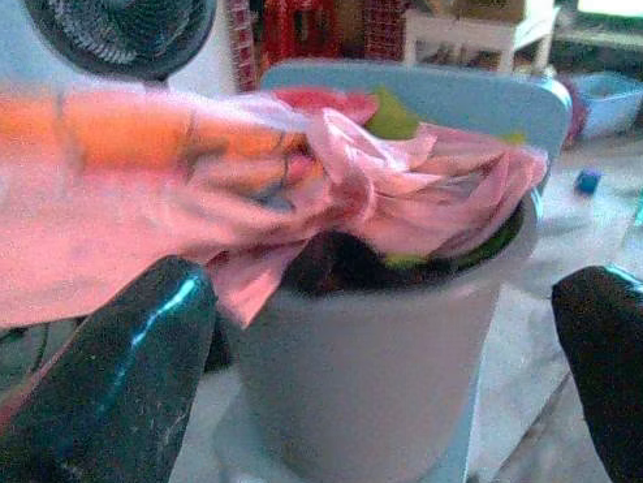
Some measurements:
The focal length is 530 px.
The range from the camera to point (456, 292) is 34.8 centimetres.
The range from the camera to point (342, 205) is 37.9 centimetres.
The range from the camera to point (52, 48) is 71.3 centimetres.
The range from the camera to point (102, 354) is 6.7 centimetres.
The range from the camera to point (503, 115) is 54.4 centimetres.
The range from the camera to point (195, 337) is 9.0 centimetres.
